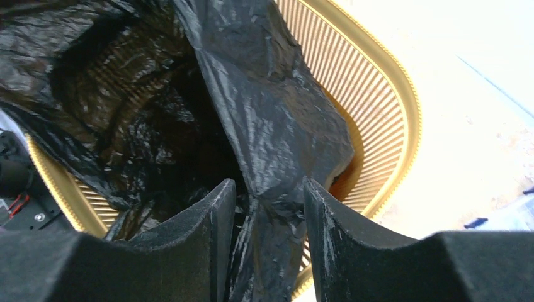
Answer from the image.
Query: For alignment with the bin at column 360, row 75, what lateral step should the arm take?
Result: For the bin: 7.8 cm to the right.
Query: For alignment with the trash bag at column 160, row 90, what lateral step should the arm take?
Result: For the trash bag at column 160, row 90: 11.4 cm to the left.
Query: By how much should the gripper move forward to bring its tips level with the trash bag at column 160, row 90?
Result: About 16.1 cm along the axis.
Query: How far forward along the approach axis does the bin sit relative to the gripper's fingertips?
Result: 12.6 cm from the fingertips.
